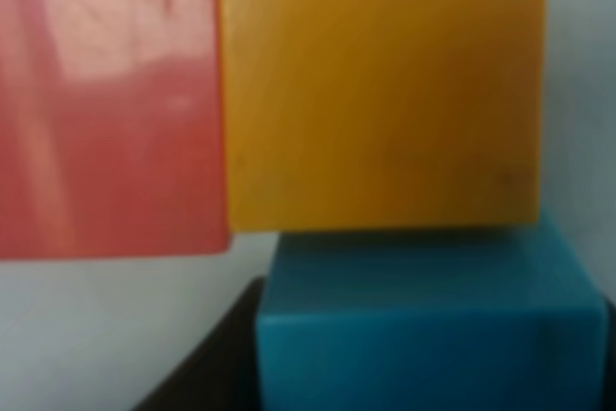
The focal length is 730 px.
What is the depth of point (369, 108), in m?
0.09
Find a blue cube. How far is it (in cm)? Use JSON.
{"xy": [455, 320], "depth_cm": 8.9}
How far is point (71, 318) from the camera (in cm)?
12.8
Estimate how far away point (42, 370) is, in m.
0.13
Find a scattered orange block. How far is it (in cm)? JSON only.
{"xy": [383, 30], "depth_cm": 8.8}
